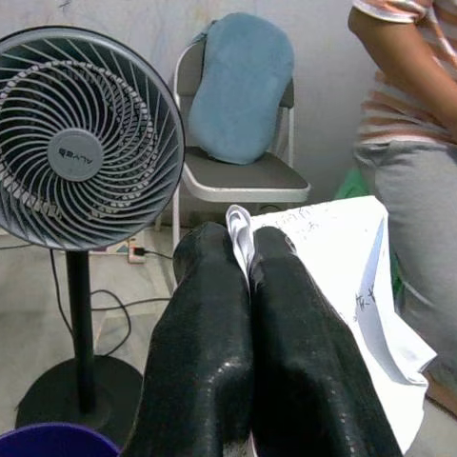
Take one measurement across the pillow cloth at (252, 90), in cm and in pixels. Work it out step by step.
Actual span ≈ 25.7 cm
Edge pixels: (201, 81), (280, 96)
Span in pixels = √((280 − 201)² + (96 − 81)²) = 80 px
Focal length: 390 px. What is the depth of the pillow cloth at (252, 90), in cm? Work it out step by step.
Depth = focal length × actual span / span in pixels = 390 × 25.7 / 80 = 125.3 cm
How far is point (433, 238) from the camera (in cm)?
67.2
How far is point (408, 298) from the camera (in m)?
0.695
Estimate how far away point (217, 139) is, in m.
1.185
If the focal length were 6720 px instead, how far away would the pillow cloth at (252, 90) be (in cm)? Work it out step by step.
Depth = focal length × actual span / span in pixels = 6720 × 25.7 / 80 = 2158.8 cm
